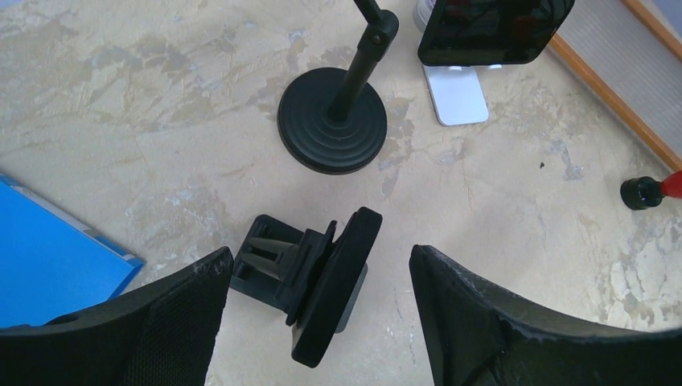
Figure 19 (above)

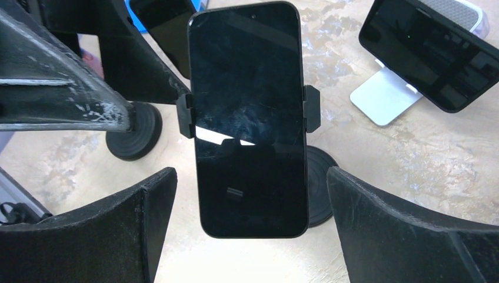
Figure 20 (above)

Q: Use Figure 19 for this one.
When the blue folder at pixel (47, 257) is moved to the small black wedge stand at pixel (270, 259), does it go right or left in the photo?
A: Right
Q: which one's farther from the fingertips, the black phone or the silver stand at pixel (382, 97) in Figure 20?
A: The silver stand
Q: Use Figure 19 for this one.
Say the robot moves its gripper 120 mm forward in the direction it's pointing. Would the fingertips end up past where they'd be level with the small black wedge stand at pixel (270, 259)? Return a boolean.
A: True
